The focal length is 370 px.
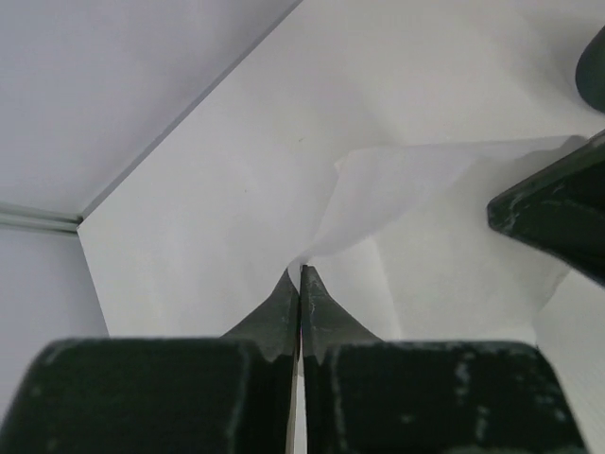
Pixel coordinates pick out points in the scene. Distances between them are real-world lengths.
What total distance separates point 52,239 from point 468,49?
2.391ft

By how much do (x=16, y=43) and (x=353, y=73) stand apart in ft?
1.302

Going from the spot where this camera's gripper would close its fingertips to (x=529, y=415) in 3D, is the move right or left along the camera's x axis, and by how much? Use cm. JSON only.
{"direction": "right", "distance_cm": 2.0}

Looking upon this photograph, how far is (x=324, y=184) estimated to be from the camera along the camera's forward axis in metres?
0.463

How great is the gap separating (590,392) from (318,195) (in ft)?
1.087

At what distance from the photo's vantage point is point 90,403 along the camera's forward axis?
3.1cm

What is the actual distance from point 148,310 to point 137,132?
29.2 cm

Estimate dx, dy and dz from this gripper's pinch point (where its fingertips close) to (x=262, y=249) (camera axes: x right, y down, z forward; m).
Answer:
(-0.056, 0.008, 0.343)

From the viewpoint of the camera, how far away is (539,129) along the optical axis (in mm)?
364

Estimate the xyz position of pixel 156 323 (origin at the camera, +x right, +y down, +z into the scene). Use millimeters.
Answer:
(-227, 142, 560)

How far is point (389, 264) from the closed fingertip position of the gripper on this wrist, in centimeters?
28.7

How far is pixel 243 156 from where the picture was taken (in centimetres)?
52.7

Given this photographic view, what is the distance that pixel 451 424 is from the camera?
3.0 centimetres

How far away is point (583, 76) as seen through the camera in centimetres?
34.4

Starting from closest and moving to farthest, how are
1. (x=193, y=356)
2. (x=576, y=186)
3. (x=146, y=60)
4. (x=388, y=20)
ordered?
(x=193, y=356) < (x=576, y=186) < (x=388, y=20) < (x=146, y=60)

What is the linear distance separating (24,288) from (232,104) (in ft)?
1.446

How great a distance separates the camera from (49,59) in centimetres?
45.3

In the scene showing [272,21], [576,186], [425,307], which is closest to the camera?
[576,186]

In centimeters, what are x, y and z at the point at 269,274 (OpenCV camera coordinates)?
(-4.7, 5.8, 48.2)

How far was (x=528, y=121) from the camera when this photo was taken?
0.369 m

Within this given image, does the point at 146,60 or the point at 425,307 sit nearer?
the point at 425,307

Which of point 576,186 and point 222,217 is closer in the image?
point 576,186

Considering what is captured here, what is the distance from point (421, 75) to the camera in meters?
0.425

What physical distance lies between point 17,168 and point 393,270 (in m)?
0.579

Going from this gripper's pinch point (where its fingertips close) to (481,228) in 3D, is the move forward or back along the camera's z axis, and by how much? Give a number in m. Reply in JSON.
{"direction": "forward", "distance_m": 0.228}

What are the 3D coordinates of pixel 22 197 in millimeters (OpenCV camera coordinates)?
(-474, -55, 612)

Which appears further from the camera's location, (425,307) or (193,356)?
(425,307)
